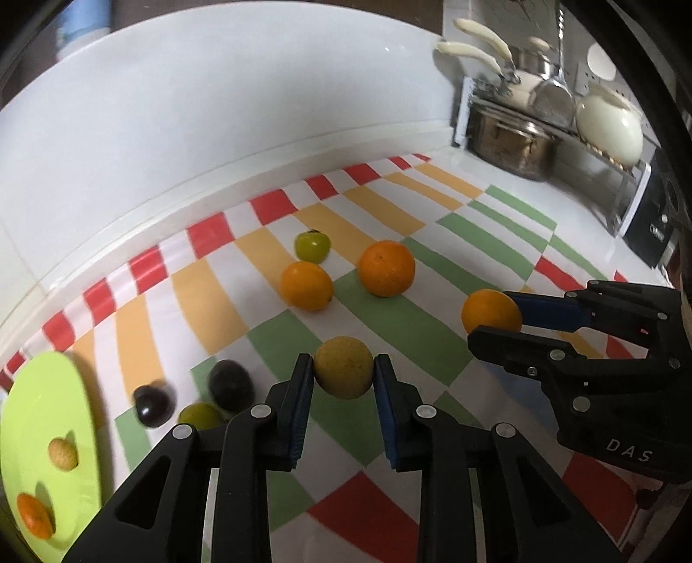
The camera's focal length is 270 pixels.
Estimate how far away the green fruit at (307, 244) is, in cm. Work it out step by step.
Physical size ≈ 2.9 cm
Edges: (294, 241), (329, 250)
Apparent size = √((329 - 294)² + (250 - 241)²) = 36 px
Distance from the camera = focal length × physical size / apparent size = 270 × 2.9 / 36 = 21.8 cm
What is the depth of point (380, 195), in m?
0.302
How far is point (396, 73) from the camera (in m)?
0.295
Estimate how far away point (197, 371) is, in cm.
15.4
